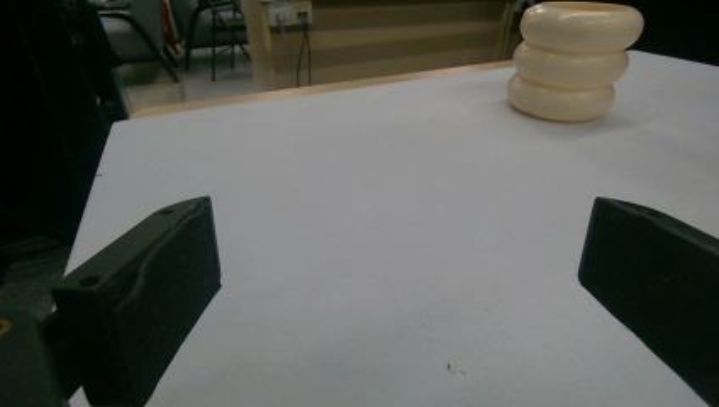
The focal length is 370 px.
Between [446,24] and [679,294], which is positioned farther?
[446,24]

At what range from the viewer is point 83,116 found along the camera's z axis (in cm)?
112.1

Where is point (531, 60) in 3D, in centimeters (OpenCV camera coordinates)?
(16.7, -13.9, 35.5)

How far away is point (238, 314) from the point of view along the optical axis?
0.17 m

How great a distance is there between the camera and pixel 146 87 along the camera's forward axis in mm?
2930

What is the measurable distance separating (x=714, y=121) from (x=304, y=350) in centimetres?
46.2

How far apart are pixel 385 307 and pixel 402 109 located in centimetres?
27.9

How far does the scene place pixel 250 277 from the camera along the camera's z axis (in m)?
0.19

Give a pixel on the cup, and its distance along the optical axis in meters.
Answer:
[570, 58], 0.335 meters

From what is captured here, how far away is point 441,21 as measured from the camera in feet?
5.54

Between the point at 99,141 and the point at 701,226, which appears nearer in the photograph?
the point at 701,226

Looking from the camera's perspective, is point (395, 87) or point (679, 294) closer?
point (679, 294)

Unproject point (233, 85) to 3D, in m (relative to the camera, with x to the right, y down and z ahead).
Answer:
(-0.996, -0.930, 2.891)

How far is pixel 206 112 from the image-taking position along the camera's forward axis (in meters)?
0.40

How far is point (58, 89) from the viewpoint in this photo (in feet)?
3.40

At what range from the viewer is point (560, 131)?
1.153 feet

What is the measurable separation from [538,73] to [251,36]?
1770 mm
